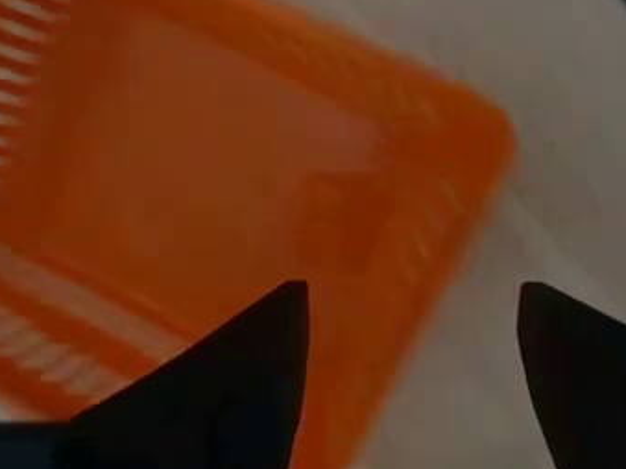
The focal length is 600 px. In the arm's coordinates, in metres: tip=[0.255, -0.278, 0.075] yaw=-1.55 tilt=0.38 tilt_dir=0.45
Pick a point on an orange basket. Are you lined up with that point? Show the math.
Orange basket: pixel (117, 148)
Spot straight below the gripper: (445, 270)
Gap right in the picture ≈ -0.109 m
Gap up in the picture ≈ 0.041 m
Picture right, in the arm's axes = (cos(yaw), sin(yaw)) = (cos(-1.55), sin(-1.55)) = (0.021, -1.000)
Picture up, in the arm's axes = (-sin(yaw), cos(yaw)) = (1.000, 0.021)
Move = gap right * picture right + gap up * picture up = -0.109 * (0.021, -1.000) + 0.041 * (1.000, 0.021) = (0.039, 0.110) m
New position = tip + move = (0.255, -0.278) + (0.039, 0.110) = (0.294, -0.168) m
Length of the move = sqrt(0.039^2 + 0.110^2) = 0.117 m
Lined up (within 0.02 m)? 0.117 >= 0.02, so no
